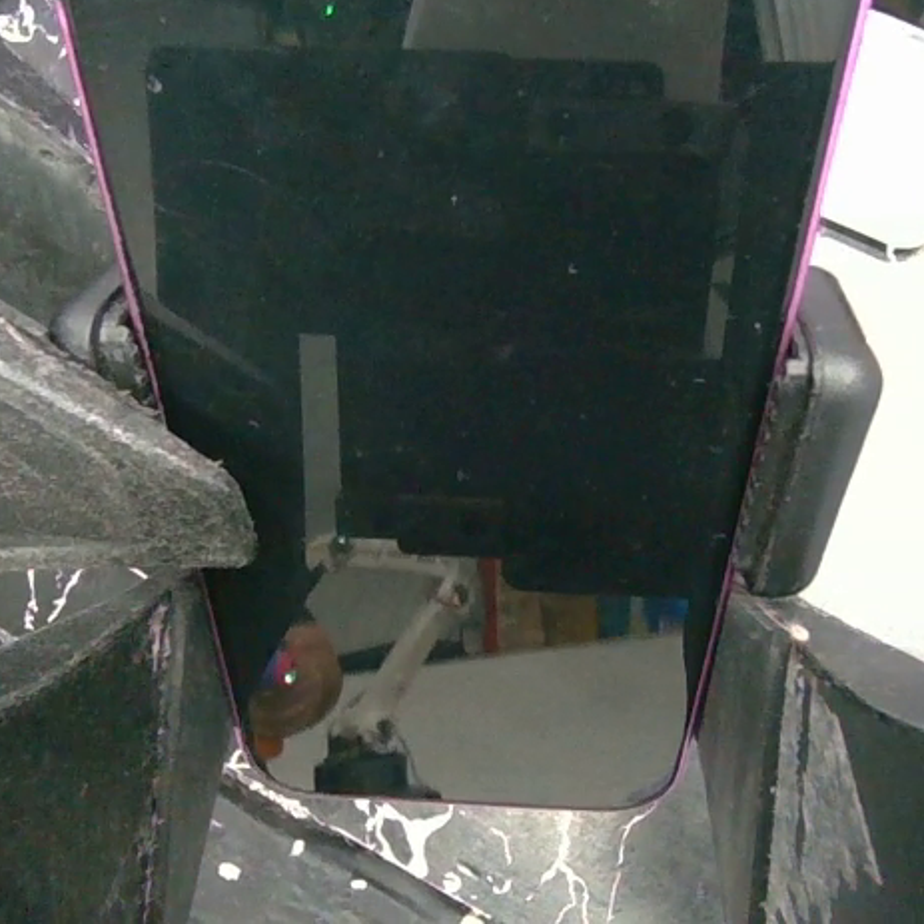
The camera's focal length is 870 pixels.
**Question:** If columns are counted from the image's left edge, is the phone @ (446, 326)'s column number minus the side clamp @ (815, 446)'s negative or positive?
**Answer:** negative

**Question:** If someone blew on the side clamp @ (815, 446) from the side facing the middle of the photo, which way would it drift in the image, right or left?
**Answer:** right

